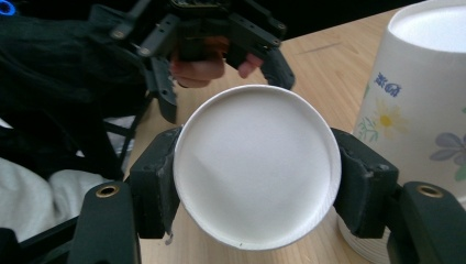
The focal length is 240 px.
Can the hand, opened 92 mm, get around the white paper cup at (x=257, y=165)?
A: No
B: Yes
B: Yes

